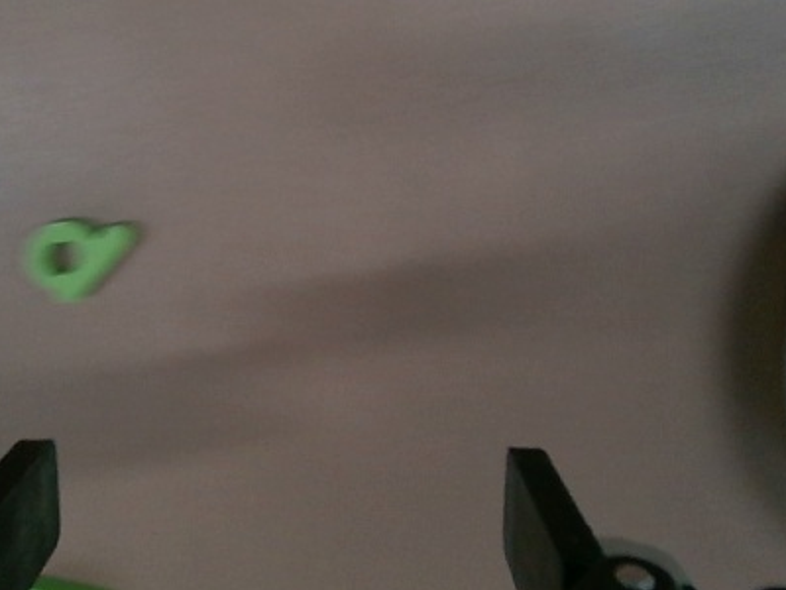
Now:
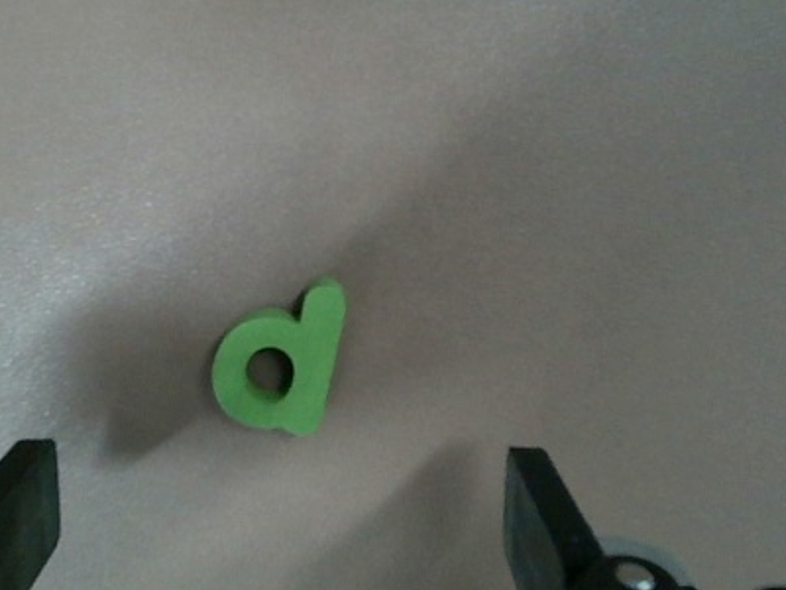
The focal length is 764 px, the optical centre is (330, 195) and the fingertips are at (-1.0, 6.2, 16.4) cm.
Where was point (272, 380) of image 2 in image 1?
[60, 261]
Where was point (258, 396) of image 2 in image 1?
[48, 268]
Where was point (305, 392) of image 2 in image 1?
[73, 278]
